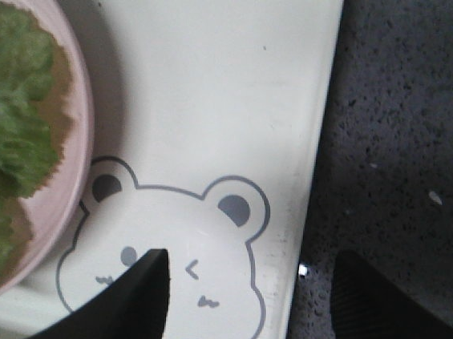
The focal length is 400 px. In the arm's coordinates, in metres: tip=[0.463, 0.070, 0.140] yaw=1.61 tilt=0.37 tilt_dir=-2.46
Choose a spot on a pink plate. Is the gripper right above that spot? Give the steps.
Pink plate: at (49, 210)
Spot straight below the gripper: (285, 231)
Error right in the picture ≈ -0.130 m
Error up in the picture ≈ 0.003 m
Picture right, in the arm's axes = (cos(yaw), sin(yaw)) = (cos(1.61), sin(1.61)) = (-0.039, 0.999)
Picture up, in the arm's axes = (-sin(yaw), cos(yaw)) = (-0.999, -0.039)
Move = error right · picture right + error up · picture up = -0.130 · (-0.039, 0.999) + 0.003 · (-0.999, -0.039) = (0.002, -0.130) m
New position = tip + move = (0.463, 0.070) + (0.002, -0.130) = (0.465, -0.060) m
Length of the move = √(0.002² + (-0.130)²) = 0.130 m
Lined up (within 0.02 m)? 0.130 ≥ 0.02, so no
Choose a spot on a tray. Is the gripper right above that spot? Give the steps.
Tray: at (209, 88)
Spot straight below the gripper: (285, 231)
Error right in the picture ≈ -0.040 m
Error up in the picture ≈ 0.070 m
Picture right, in the arm's axes = (cos(yaw), sin(yaw)) = (cos(1.61), sin(1.61)) = (-0.039, 0.999)
Picture up, in the arm's axes = (-sin(yaw), cos(yaw)) = (-0.999, -0.039)
Move = error right · picture right + error up · picture up = -0.040 · (-0.039, 0.999) + 0.070 · (-0.999, -0.039) = (-0.068, -0.043) m
New position = tip + move = (0.463, 0.070) + (-0.068, -0.043) = (0.395, 0.027) m
Length of the move = √((-0.068)² + (-0.043)²) = 0.080 m
Lined up (within 0.02 m)? 0.080 ≥ 0.02, so no
